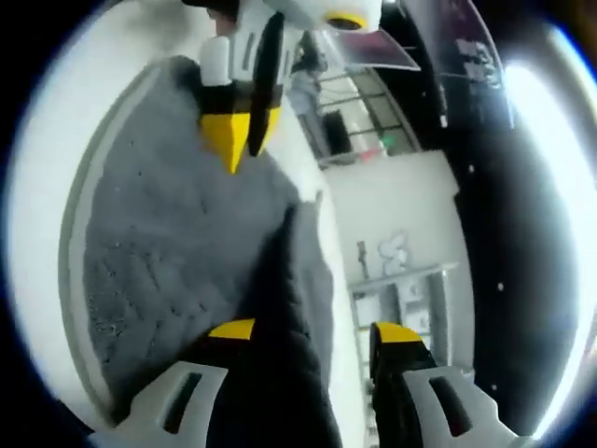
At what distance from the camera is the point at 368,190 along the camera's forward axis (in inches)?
108.54

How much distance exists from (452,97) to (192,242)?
67.2 centimetres

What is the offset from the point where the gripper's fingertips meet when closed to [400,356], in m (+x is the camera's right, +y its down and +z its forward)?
(0.029, 0.000, -0.058)

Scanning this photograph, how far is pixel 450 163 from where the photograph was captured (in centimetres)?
245.6

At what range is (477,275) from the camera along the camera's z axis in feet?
6.928

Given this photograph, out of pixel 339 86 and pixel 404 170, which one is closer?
pixel 404 170

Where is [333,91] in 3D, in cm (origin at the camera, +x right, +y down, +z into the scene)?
(52.2, -333.3, 376.8)

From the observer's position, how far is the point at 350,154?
104.02 inches

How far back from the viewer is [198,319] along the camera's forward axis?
6.7 cm

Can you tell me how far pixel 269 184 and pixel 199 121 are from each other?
0.355 feet

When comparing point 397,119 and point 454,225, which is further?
point 397,119

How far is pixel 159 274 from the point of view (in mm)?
62

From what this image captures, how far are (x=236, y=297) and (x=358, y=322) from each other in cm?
246.8

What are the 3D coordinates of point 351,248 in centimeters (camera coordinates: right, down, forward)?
(56.6, 22.6, 276.2)

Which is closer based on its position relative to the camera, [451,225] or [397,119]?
[451,225]

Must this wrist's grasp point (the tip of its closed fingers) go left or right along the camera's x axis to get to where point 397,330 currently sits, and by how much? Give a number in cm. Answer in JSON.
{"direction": "right", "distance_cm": 3.5}

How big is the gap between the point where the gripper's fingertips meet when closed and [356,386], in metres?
0.951

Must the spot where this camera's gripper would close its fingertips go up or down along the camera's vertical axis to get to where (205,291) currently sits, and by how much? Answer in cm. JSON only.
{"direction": "up", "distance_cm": 2.9}

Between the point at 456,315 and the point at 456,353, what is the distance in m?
0.676

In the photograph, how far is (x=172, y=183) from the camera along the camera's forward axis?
74 millimetres

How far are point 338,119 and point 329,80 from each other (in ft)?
5.389

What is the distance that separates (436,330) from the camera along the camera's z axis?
209.5cm

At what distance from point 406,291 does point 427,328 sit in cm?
52.1

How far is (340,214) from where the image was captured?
2839mm

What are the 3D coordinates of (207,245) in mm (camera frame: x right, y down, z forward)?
(-55, 7, 94)
